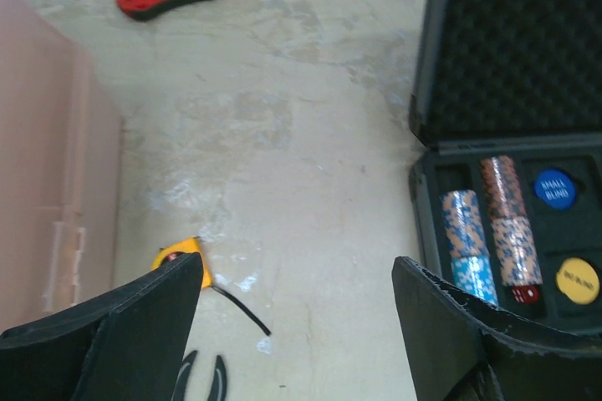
Is the blue disc at (554, 188)'s width under 10 centimeters?
A) Yes
B) No
-> A
How much is the distance from the black case at (540, 83) to the blue disc at (554, 188)?
A) 12 centimeters
B) 74 centimeters
C) 22 centimeters
D) 41 centimeters
-> A
Quick one: depth of the blue disc at (554, 188)?
A) 19 centimeters
B) 29 centimeters
C) 13 centimeters
D) 42 centimeters
-> D
How far is the black case at (540, 83) from where the picture was taken?
A) 40 centimeters
B) 22 centimeters
-> A
